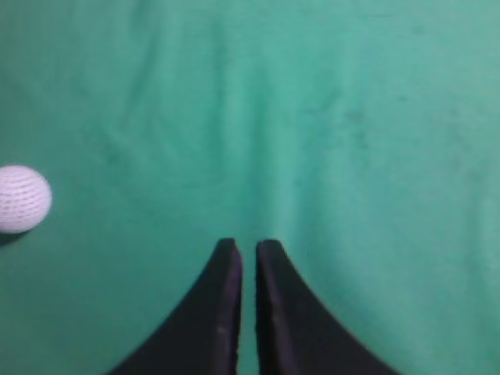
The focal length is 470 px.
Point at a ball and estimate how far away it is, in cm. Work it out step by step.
Pixel: (12, 203)
Edge pixels: (13, 166), (13, 233)
Size in pixels = 233 - 166 = 67 px
Physical size ≈ 3.8 cm
Depth = focal length · physical size / size in pixels = 470 · 3.8 / 67 = 26.7 cm
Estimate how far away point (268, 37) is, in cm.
33.2
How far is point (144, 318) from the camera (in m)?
0.27
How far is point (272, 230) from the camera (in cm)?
28.8
